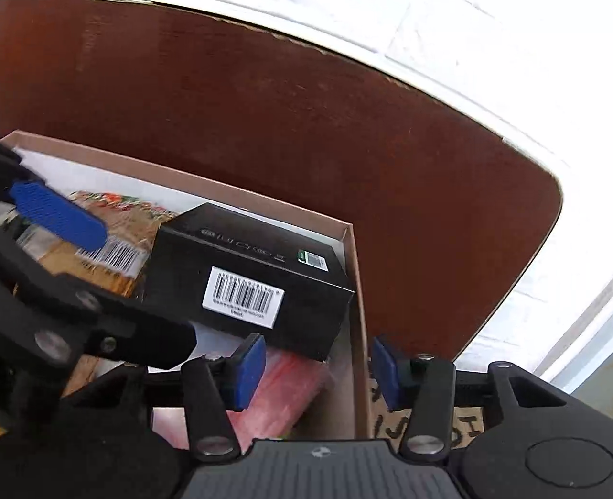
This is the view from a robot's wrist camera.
**Question:** How far is the black box at pixel (x=249, y=281) from where the picture was taken?
**Answer:** 174 millimeters

**Question:** Need depth of the point at (x=521, y=95) from the camera.
**Answer:** 247 millimeters

**Question:** Is the point at (x=230, y=6) farther from the camera than the point at (x=330, y=341)?
**Answer:** Yes

**Question:** Say the depth of the point at (x=222, y=138).
**Answer:** 249 millimeters

**Question:** Quick one: depth of the point at (x=325, y=400)?
**Answer:** 174 millimeters

**Question:** Depth to the point at (x=277, y=276), please.
**Answer:** 175 millimeters

**Question:** The point at (x=230, y=6) to the point at (x=222, y=138), how far?
**Answer:** 110 millimeters

